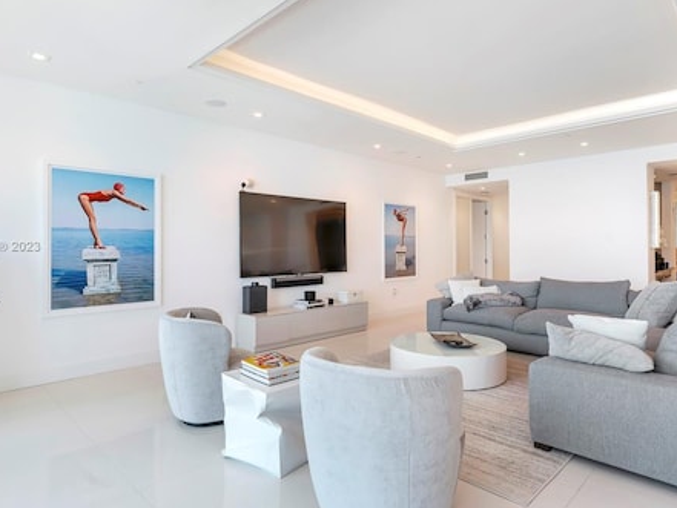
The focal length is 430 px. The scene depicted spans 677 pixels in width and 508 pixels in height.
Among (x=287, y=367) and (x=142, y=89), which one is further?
(x=142, y=89)

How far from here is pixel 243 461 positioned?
8.26ft

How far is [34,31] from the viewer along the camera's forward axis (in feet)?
9.52

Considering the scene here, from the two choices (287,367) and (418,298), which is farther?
(418,298)

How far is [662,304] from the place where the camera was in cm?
383

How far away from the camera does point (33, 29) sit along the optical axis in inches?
113

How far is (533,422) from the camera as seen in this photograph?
2643mm

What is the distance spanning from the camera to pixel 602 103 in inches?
194

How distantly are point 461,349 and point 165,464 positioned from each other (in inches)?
100

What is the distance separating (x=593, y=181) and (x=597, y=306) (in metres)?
2.51

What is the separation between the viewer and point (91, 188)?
4133mm

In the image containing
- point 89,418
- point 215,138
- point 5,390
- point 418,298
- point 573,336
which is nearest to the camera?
point 573,336

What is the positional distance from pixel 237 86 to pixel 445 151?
3.65m

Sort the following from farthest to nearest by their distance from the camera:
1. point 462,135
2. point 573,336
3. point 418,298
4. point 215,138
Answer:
point 418,298, point 462,135, point 215,138, point 573,336

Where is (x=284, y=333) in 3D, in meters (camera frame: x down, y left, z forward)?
(0.98, 0.66, 5.30)

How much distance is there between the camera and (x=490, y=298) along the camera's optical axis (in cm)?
539

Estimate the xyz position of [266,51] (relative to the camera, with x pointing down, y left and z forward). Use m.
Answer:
(-1.69, 0.60, 3.56)

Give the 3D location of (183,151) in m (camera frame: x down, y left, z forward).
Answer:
(-1.15, 1.73, 4.79)

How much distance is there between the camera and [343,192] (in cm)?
660

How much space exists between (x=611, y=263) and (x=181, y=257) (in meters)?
6.16

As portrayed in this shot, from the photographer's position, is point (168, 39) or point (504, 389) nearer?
point (168, 39)

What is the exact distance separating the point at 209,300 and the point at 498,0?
4041 millimetres

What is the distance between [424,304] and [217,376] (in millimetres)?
5720
